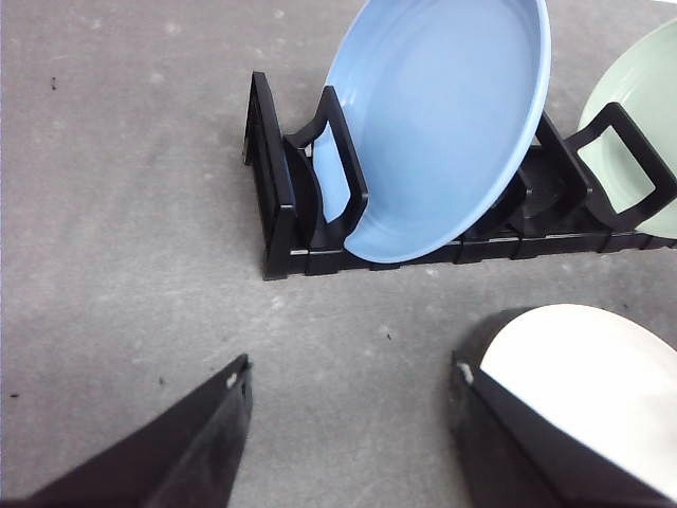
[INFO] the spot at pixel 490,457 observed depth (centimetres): 9.4
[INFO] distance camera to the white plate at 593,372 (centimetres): 35.8
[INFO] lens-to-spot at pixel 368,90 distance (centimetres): 37.4
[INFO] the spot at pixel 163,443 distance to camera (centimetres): 8.3
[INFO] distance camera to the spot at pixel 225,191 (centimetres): 36.9
